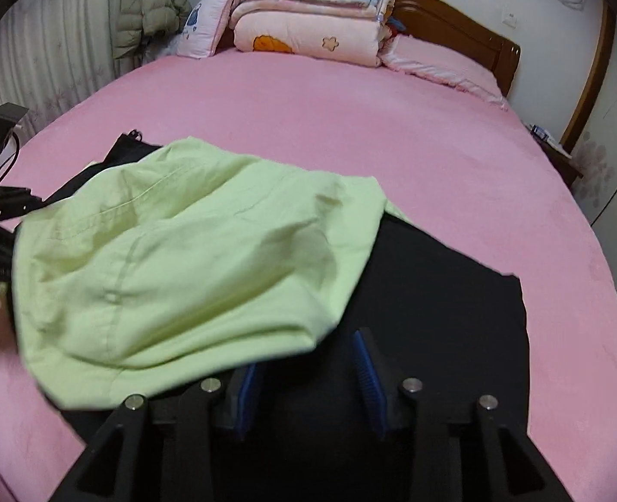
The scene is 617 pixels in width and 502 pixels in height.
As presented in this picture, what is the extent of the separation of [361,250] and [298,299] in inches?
2.68

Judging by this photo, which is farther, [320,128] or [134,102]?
[134,102]

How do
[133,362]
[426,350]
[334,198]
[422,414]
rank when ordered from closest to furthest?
[422,414] → [133,362] → [426,350] → [334,198]

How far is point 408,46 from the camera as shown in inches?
36.87

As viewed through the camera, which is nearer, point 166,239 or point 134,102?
point 166,239

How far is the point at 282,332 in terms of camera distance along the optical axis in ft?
0.390

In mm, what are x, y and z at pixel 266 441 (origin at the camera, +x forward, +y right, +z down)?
(108, -22, 96)

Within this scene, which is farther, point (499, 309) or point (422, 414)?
point (499, 309)

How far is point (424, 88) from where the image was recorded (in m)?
0.748

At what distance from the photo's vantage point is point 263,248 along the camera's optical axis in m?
0.136

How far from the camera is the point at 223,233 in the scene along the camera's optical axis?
140 mm

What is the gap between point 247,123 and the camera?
1.331 ft

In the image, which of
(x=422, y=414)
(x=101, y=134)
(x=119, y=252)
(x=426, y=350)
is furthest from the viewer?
(x=101, y=134)

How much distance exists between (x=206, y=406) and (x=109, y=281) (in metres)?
0.095

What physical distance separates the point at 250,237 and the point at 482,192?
0.377 metres

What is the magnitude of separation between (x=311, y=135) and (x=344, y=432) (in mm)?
388

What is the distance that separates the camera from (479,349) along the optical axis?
0.506 ft

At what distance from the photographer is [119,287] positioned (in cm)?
11.3

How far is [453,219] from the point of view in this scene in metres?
0.288

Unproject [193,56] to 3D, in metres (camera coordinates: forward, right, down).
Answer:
(0.860, -0.507, -0.871)

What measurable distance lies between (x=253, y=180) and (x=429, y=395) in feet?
0.655

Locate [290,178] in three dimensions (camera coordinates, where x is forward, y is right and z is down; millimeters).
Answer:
(213, -15, -60)

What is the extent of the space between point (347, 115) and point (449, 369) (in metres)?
0.463
